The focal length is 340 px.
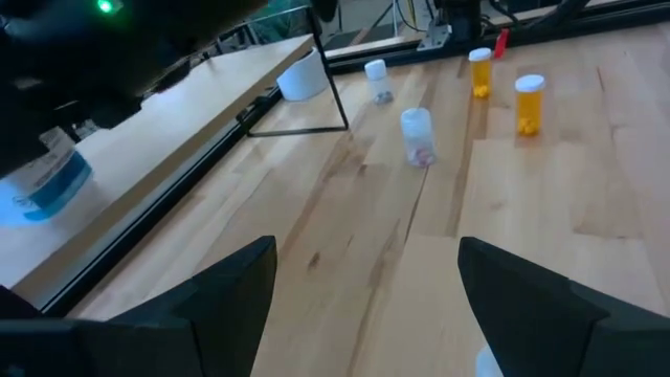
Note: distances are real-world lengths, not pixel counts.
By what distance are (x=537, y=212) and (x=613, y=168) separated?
8.7 centimetres

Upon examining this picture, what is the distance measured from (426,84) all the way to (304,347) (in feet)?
1.486

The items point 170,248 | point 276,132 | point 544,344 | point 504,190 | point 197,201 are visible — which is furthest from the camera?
point 276,132

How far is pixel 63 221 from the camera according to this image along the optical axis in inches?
9.00

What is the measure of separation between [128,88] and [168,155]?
0.112 m

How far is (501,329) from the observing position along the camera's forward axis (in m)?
0.083

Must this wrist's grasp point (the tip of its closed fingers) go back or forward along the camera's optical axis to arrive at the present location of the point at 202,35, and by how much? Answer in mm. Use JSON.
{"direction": "forward", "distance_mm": 37}

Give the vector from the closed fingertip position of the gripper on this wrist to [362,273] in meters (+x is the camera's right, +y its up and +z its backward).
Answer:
(0.012, -0.054, -0.191)

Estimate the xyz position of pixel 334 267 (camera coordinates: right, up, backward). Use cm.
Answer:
(-0.3, -7.1, -31.5)

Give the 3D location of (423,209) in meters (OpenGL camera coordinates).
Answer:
(0.085, -0.018, -0.338)

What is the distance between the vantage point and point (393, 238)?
32.1 cm

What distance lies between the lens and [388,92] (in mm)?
555

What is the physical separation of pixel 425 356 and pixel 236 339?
0.192 m

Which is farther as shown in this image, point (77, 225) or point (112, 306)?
point (112, 306)

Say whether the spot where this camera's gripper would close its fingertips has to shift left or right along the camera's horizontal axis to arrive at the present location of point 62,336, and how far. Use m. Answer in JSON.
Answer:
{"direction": "left", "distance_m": 0.039}

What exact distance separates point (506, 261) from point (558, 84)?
0.459 metres

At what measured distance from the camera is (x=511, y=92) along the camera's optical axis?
457 mm

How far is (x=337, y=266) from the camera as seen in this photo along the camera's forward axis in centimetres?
31.6

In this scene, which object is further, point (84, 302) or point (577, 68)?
point (577, 68)

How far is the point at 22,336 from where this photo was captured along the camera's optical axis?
0.114 feet

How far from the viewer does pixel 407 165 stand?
1.316 ft

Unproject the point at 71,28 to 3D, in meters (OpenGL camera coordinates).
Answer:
(-0.108, 0.066, -0.136)

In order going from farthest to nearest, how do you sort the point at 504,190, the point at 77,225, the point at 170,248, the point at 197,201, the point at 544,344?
the point at 197,201
the point at 170,248
the point at 504,190
the point at 77,225
the point at 544,344

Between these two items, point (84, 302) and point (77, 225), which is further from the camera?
point (84, 302)

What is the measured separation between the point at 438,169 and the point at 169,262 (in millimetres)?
331

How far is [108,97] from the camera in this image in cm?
16.3

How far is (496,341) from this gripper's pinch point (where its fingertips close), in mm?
43
